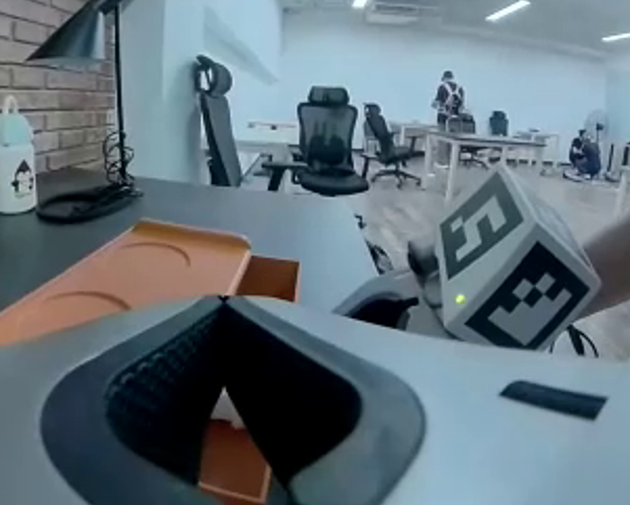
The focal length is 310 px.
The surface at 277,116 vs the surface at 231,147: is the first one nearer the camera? nope
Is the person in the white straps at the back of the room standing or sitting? The person in the white straps is standing.
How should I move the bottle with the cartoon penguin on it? Grip its body and keep it upright.
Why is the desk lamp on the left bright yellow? The desk lamp isn't yellow; it's a dark grey or black colour.
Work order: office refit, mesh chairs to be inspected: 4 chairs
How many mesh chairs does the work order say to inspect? 4 chairs
